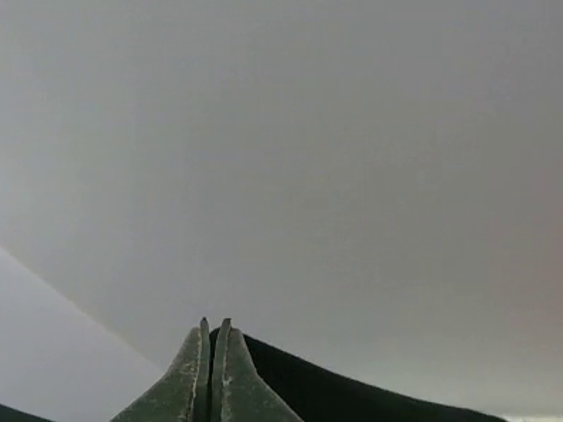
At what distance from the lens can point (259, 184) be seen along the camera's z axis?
24.65 inches

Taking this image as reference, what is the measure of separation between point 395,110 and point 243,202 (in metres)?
0.225

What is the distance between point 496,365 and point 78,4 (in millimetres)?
628

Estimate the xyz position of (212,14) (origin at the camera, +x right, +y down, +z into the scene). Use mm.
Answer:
(-60, -167, 491)

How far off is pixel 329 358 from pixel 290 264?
8.45 inches

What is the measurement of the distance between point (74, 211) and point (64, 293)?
0.280m

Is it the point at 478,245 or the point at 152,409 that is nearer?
the point at 152,409

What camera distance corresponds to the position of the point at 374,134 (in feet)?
1.731

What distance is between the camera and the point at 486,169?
1.684 feet

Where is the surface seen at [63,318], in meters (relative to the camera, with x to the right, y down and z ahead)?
(-0.406, 0.200, 0.998)

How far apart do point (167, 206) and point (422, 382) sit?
44.0 cm

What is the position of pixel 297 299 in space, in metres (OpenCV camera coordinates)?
(0.022, 0.121, 0.760)

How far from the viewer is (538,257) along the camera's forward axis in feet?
1.843

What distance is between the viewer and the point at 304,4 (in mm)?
460

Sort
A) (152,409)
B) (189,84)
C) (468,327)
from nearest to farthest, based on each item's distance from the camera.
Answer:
(152,409) → (189,84) → (468,327)

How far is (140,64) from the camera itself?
1.825 ft

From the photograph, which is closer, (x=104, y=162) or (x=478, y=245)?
(x=478, y=245)

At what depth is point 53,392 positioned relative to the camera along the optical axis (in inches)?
37.26

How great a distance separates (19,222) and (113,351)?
32.1 cm

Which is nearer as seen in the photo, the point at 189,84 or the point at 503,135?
the point at 503,135

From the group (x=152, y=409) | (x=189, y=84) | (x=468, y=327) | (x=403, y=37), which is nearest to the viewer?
(x=152, y=409)

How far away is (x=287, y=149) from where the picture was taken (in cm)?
57.5

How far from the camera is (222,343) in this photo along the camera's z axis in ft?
0.404
